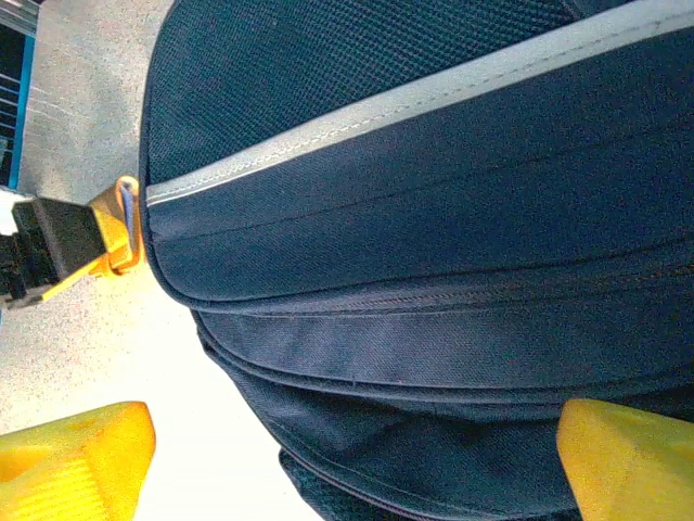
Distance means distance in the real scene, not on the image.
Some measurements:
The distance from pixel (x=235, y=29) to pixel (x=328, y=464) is 183 millimeters.
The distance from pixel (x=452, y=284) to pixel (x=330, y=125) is 68 millimeters.
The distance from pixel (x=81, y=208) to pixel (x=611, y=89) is 332 millimeters.
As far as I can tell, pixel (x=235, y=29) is 179 millimeters from the camera.
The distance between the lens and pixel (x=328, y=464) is 166 millimeters.
